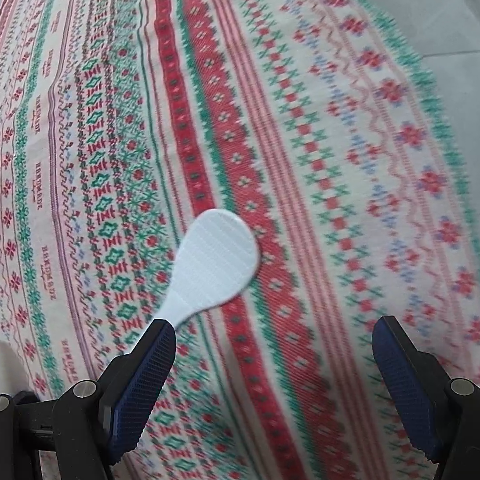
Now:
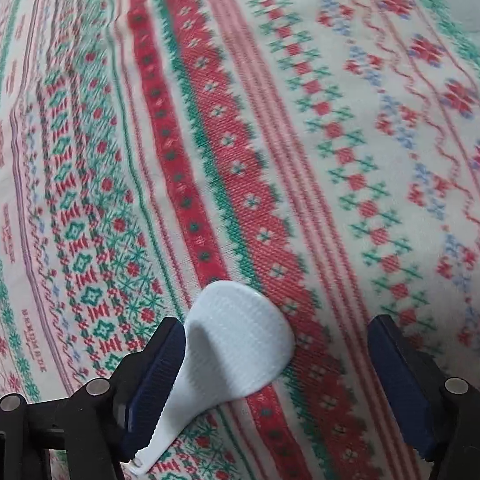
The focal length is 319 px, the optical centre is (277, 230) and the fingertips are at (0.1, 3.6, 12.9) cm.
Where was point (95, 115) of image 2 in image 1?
[125, 96]
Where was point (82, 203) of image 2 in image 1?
[110, 159]
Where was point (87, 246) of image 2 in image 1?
[109, 191]
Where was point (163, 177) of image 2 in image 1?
[175, 141]
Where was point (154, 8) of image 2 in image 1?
[176, 20]
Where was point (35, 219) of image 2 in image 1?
[66, 172]
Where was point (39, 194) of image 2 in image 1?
[72, 153]
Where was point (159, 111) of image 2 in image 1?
[176, 95]
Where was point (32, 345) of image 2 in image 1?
[46, 277]
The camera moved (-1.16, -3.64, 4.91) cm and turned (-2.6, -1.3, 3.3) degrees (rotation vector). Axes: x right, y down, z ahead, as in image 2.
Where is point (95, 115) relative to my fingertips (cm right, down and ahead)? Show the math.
Same point in image 1: (125, 96)
Lens distortion: noticeable, but triangulation still works here
Without the rotation = (125, 96) rotated by (2.6, 1.3, -3.3) degrees = (123, 89)
Disparity in x = 123 − 95 = 28 px
Pixels from centre = 123 − 277 = -154 px
Depth = (focal length × move right − pixels from centre × move ahead) ÷ disparity = (319 × (-1.16) − (-154) × 4.91) ÷ 28 = (-370.04 − (-756.14)) ÷ 28 = 386.1 ÷ 28 = 13.8 cm
Right of the camera ≈ -9.4 cm
Down from the camera ≈ -5.9 cm
Offset = (right, down, depth) − fingertips = (-9.4, -5.9, 13.8) − (0.1, 3.6, 12.9) = (-9.5, -9.5, 0.9) cm
If I closed now, would that point be between the fingertips? no
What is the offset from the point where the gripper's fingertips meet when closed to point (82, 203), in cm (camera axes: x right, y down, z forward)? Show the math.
Same point in image 1: (110, 159)
Lens distortion: too large to triangulate
Depth ≈ 14.2 cm
Right of the camera ≈ -10.0 cm
Down from the camera ≈ -1.4 cm
Offset = (right, down, depth) − fingertips = (-10.0, -1.4, 14.2) − (0.1, 3.6, 12.9) = (-10.1, -5.0, 1.3) cm
If I closed now, would that point be between the fingertips? no
